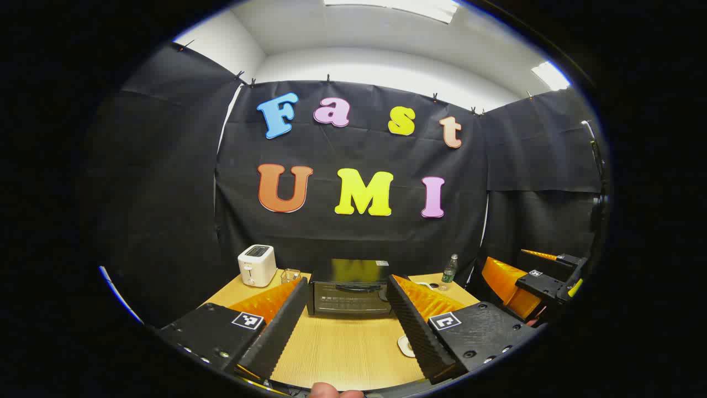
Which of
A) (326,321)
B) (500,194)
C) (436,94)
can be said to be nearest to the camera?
(326,321)

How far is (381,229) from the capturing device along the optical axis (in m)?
0.99

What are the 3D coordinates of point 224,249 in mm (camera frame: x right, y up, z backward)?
(-746, -310, -792)

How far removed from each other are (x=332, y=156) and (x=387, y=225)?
1.797ft

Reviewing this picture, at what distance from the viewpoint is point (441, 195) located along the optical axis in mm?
993

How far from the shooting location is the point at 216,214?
0.77 m

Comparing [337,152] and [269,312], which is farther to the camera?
[337,152]

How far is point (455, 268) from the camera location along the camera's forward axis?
64.9 centimetres

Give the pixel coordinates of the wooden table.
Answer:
(347, 348)

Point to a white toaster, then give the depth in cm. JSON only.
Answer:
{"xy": [257, 265], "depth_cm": 57.6}

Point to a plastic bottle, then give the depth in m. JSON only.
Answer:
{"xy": [449, 272], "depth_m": 0.650}

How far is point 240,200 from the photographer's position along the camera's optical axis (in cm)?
82.7

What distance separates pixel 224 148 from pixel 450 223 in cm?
147.7

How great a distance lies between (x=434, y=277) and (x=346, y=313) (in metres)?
0.57

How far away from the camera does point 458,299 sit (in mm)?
558

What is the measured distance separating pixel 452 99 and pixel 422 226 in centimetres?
114.0

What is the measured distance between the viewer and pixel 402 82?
0.98 meters

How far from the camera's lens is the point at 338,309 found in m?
0.47

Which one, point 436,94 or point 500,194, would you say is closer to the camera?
point 500,194

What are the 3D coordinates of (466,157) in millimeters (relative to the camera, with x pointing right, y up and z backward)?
(768, 344, -982)

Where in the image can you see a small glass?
(290, 275)

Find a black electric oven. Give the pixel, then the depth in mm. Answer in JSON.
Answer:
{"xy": [348, 294], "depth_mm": 473}
